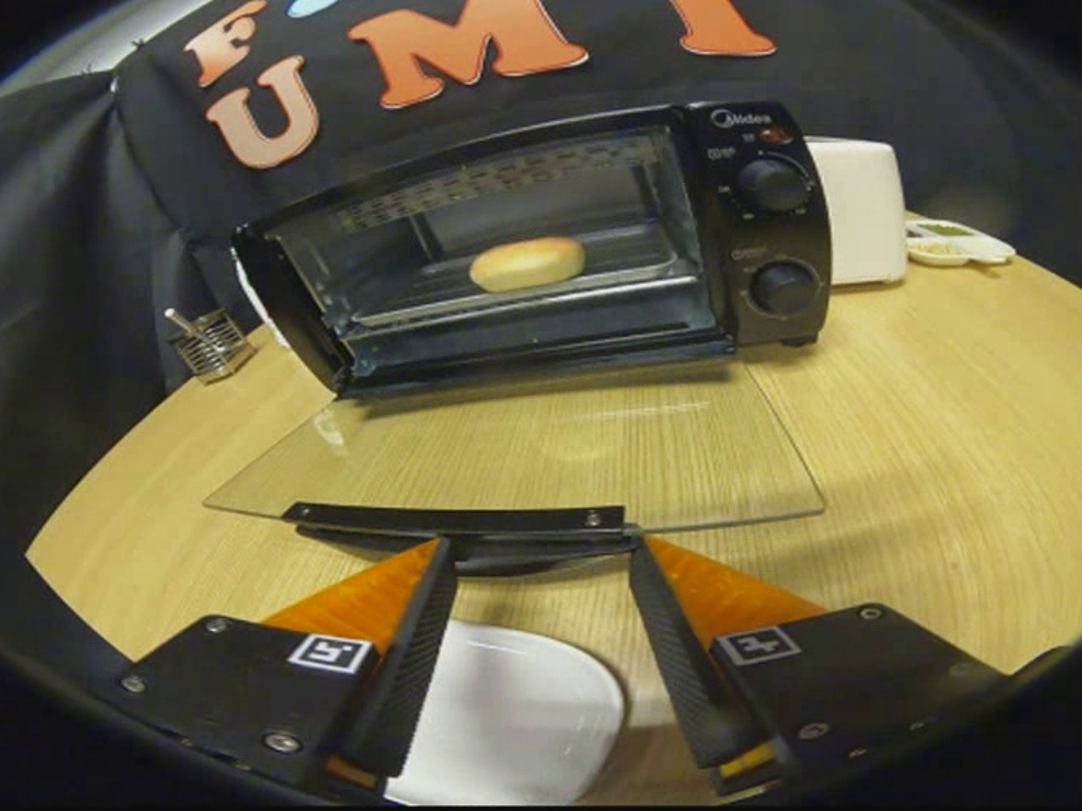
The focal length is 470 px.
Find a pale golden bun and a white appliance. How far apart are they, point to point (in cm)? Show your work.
Pale golden bun: pixel (526, 264), depth ≈ 29.0 cm
White appliance: pixel (863, 206), depth ≈ 29.1 cm
Difference across the image ≈ 29.1 cm
Depth difference = 29.1 - 29.0 = 0.1 cm
Straight-line distance = √(difference across the image² + depth difference²) = √(29.1² + 0.1²) = 29.1 cm
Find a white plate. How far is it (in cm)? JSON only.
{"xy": [510, 719], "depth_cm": 12.2}
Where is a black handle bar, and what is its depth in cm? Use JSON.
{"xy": [455, 519], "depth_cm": 17.9}
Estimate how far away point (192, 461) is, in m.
0.38
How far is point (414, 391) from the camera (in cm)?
33.8
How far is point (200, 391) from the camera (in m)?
0.59
